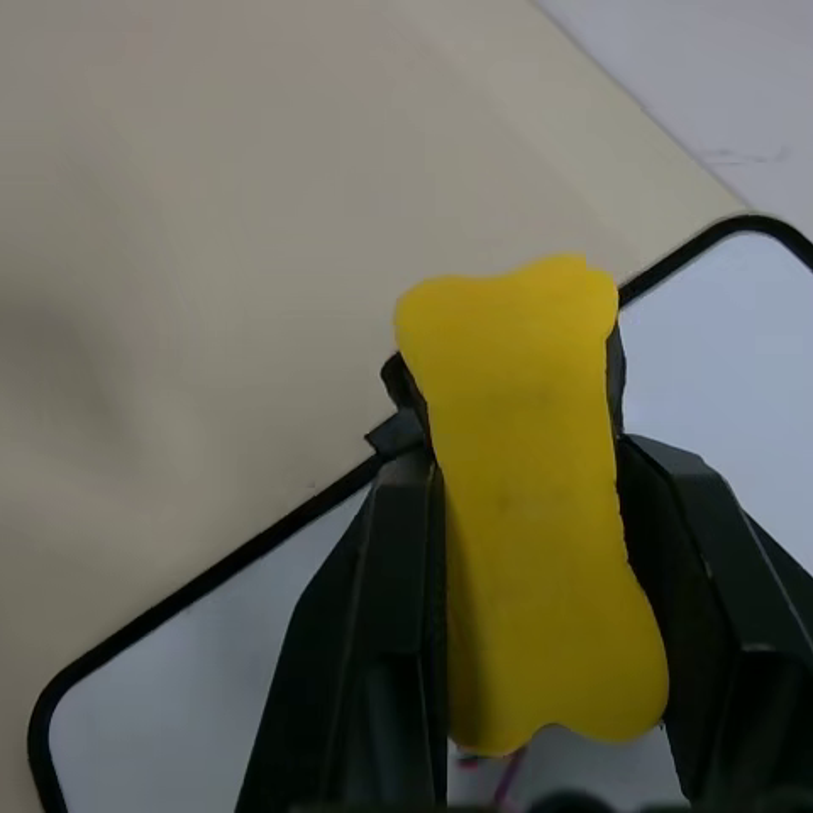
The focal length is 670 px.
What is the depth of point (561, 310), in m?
0.092
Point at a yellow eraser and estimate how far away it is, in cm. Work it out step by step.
Pixel: (529, 492)
Edges: (501, 275), (562, 725)
Size in pixels = √((562 - 501)² + (725 - 275)²) = 454 px
Real size ≈ 5.8 cm
Distance = focal length · real size / size in pixels = 670 · 5.8 / 454 = 8.6 cm
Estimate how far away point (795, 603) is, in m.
0.064
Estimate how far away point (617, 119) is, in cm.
17.2
